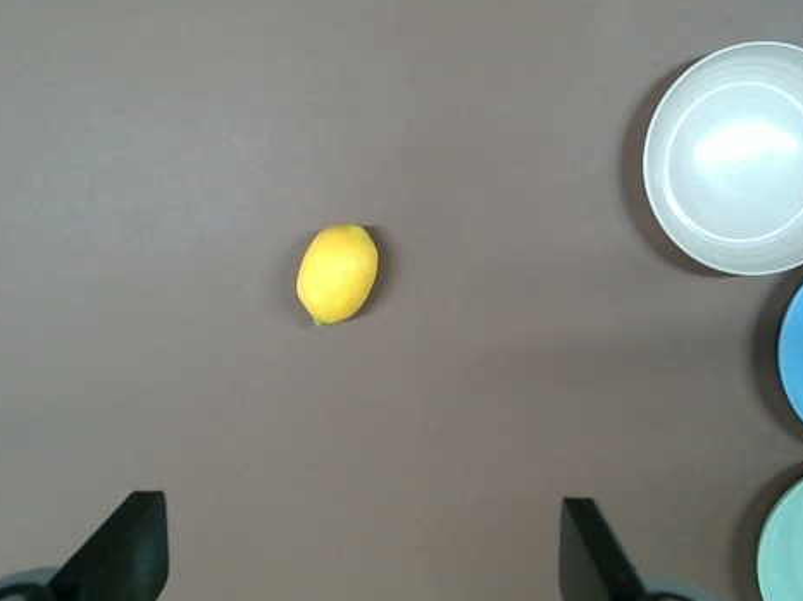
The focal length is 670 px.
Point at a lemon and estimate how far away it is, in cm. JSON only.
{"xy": [338, 269], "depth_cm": 54.7}
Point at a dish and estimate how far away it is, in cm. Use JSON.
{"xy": [759, 136], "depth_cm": 58.2}
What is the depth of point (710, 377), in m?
0.611
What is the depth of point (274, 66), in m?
0.584
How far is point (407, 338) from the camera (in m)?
0.607
